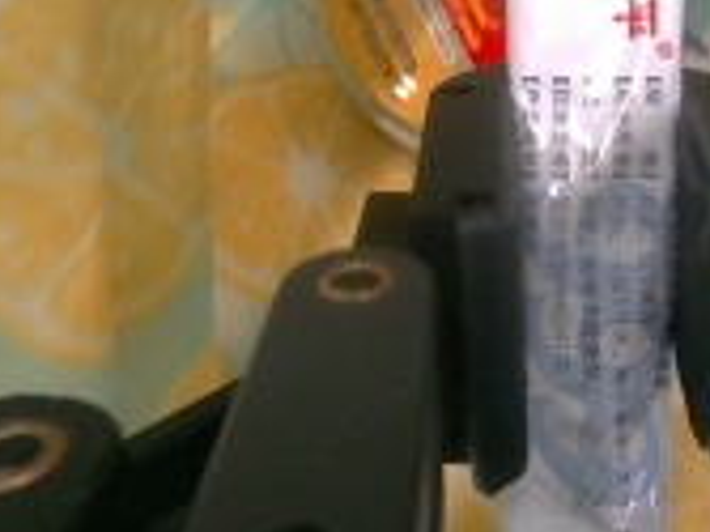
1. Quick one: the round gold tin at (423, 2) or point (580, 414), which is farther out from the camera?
the round gold tin at (423, 2)
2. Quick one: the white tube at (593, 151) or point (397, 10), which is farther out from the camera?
point (397, 10)
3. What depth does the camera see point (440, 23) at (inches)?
about 7.0 in
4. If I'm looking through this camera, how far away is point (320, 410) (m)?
about 0.063 m
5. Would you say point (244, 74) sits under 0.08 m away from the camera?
no
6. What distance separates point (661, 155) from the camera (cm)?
about 7.9 cm
